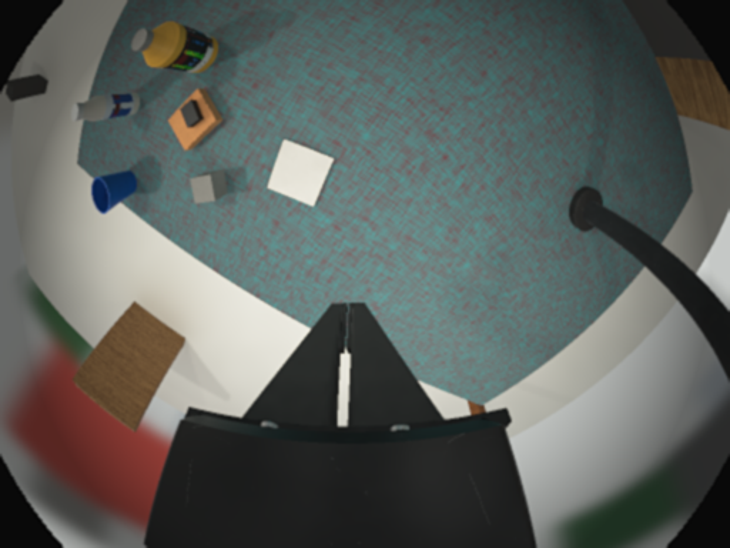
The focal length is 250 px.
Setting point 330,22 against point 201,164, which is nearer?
point 330,22

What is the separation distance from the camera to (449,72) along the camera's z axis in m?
0.27

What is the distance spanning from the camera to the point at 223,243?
0.42 metres

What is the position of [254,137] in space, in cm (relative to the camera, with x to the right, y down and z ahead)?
(-17.0, -20.9, 32.4)

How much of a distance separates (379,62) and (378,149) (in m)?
0.13

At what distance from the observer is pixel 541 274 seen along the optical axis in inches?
17.36

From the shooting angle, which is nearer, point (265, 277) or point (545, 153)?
point (545, 153)

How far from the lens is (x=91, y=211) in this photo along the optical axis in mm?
1166

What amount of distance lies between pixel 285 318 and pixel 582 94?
1.78 meters

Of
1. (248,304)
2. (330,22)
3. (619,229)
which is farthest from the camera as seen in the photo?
(248,304)

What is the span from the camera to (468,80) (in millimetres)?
270

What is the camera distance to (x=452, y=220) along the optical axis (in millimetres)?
391

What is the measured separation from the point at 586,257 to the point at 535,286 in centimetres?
15.3

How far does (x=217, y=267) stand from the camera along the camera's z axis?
1.482 ft

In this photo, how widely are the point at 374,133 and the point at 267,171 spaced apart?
17.4cm

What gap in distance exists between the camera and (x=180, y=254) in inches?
54.36

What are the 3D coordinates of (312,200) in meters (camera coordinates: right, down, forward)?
(-0.081, -0.114, 0.375)
